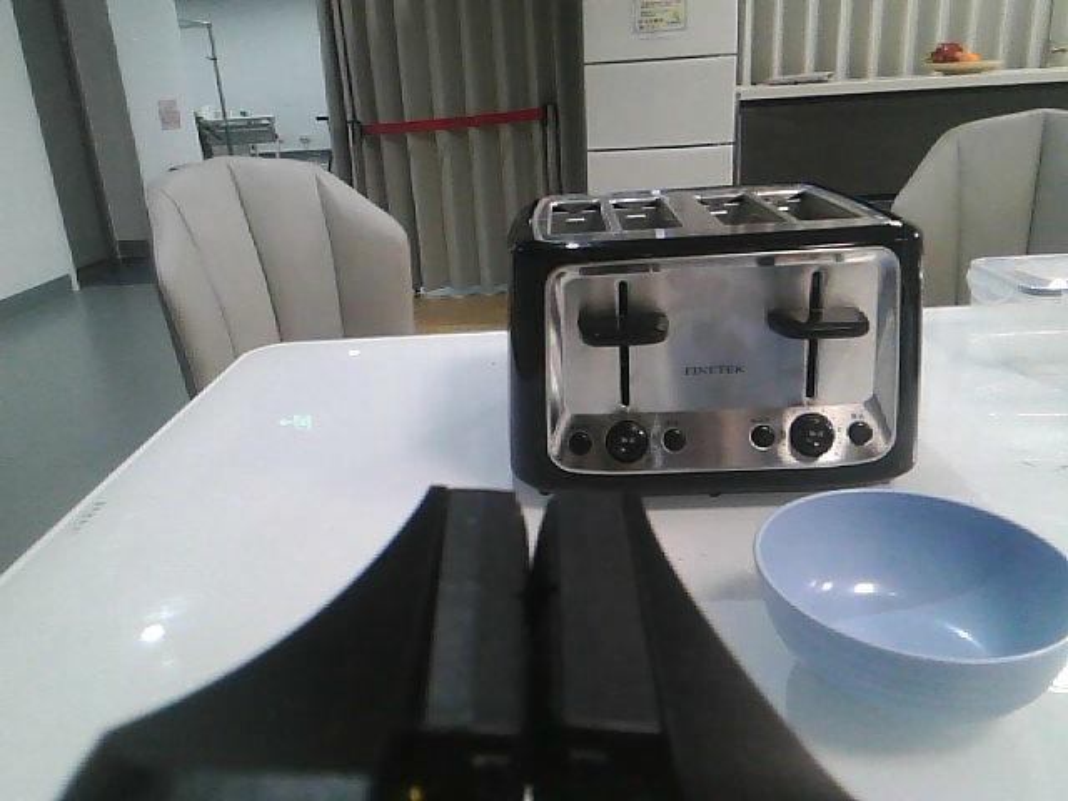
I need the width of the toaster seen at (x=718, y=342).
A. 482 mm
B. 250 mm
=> B
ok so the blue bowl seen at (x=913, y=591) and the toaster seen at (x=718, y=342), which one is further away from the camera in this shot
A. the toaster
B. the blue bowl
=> A
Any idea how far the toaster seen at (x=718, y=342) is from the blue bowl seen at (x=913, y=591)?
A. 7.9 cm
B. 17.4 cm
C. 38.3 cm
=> B
